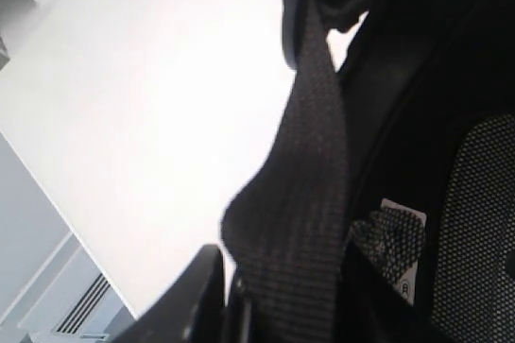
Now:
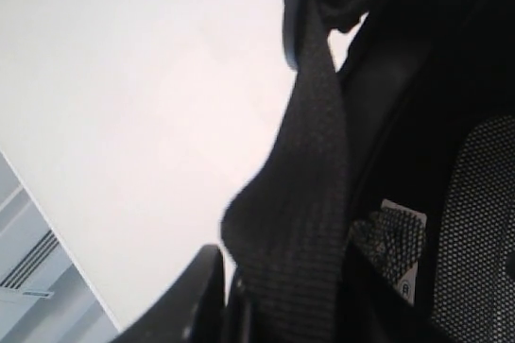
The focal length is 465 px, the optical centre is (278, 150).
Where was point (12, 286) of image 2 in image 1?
[69, 331]
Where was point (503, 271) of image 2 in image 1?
moved
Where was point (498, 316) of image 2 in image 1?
moved
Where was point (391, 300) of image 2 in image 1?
on the gripper
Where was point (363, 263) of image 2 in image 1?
on the gripper
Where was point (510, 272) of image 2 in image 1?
moved
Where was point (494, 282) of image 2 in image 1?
moved
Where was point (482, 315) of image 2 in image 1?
moved
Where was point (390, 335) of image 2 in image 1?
on the gripper
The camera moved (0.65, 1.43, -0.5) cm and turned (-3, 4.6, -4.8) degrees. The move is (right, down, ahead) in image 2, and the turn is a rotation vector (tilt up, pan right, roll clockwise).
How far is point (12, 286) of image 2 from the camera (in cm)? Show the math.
In image 1: (69, 331)
Lens distortion: small
Corrected for the turn = (69, 331) rotated by (3, -4.6, 4.8) degrees = (13, 290)
Parallax in y = 290 - 286 = 4 px, too small to triangulate
Estimated depth ≈ 238.7 cm
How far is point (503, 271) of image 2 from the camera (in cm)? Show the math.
In image 1: it moved, so can't triangulate
Estimated depth ≈ 18.0 cm
